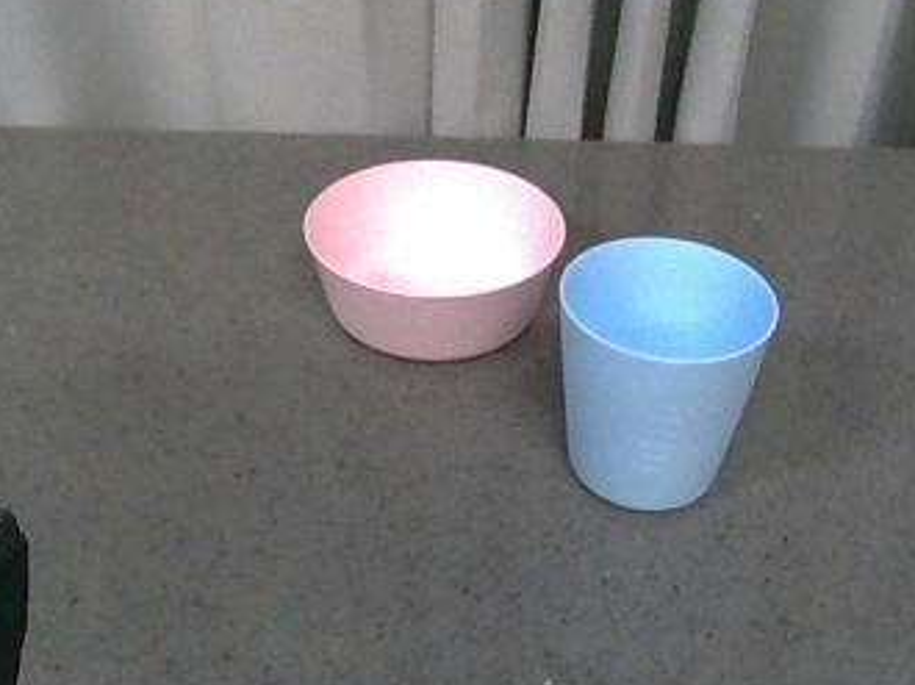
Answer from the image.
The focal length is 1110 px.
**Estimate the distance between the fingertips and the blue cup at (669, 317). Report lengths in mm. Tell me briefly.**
Approximately 350 mm.

